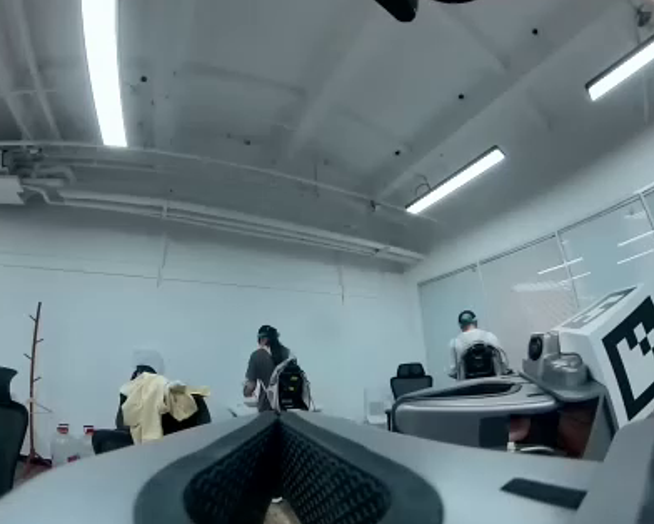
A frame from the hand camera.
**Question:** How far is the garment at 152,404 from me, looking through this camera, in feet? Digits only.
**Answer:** 1.7

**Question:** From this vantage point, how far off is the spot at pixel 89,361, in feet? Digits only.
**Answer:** 5.3

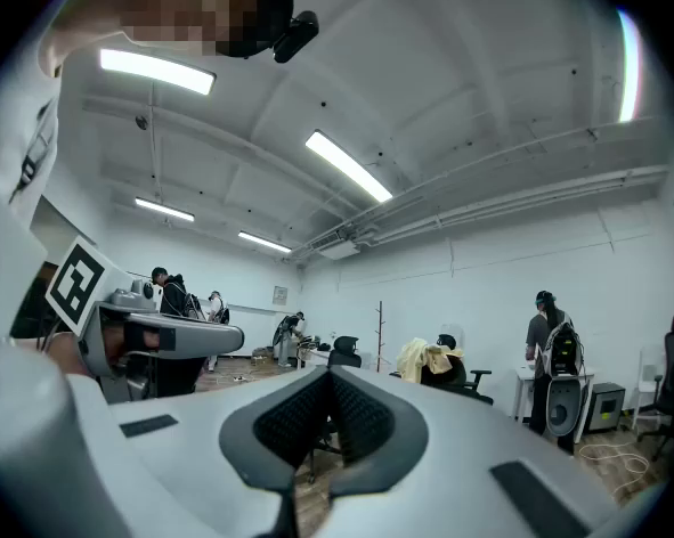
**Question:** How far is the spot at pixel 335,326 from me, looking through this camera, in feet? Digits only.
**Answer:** 12.4

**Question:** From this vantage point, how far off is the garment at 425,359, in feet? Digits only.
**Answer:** 2.0

